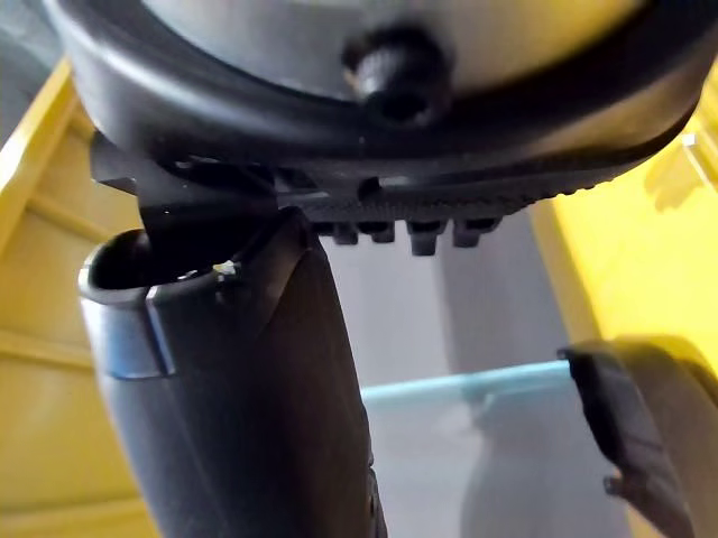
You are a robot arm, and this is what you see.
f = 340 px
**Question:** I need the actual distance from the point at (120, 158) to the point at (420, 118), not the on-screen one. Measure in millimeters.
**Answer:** 58

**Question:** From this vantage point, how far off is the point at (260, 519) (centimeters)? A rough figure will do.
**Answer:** 7

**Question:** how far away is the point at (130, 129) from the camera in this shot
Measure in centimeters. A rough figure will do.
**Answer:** 6

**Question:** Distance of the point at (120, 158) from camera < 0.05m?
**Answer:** nope

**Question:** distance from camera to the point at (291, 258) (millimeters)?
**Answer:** 68

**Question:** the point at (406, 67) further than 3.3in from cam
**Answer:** nope

